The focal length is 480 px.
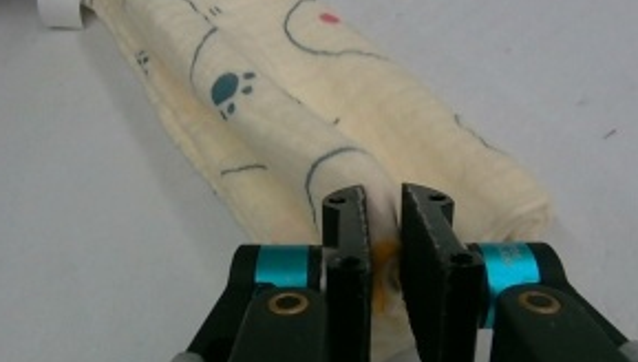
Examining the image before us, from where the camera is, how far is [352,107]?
15.7 cm

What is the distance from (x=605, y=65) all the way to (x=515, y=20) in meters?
0.038

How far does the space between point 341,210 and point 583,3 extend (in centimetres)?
14.0

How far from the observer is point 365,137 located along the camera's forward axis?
0.147 metres

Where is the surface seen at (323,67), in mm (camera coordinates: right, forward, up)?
(2, 171, 40)

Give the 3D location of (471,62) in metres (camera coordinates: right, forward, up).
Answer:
(0.054, 0.169, 0.041)

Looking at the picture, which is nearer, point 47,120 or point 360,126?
point 360,126

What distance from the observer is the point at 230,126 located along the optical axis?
15.6 cm

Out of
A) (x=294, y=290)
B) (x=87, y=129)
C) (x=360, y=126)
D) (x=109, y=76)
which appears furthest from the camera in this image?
(x=109, y=76)

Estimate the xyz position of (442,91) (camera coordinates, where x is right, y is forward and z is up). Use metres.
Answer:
(0.042, 0.164, 0.030)

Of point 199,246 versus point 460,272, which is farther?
point 199,246

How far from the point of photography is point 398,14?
0.647ft

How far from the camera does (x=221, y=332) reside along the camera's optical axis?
0.071m

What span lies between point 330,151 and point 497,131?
0.059 m

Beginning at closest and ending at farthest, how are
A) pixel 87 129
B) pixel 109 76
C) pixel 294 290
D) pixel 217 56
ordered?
1. pixel 294 290
2. pixel 217 56
3. pixel 87 129
4. pixel 109 76

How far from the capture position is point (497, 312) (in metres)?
0.067

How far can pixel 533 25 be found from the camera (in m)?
0.172

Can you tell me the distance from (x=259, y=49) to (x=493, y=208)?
0.111 meters

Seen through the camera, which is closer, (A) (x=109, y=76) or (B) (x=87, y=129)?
(B) (x=87, y=129)

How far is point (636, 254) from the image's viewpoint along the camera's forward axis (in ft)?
0.370

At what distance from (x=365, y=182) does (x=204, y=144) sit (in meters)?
0.076

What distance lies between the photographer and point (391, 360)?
0.318ft
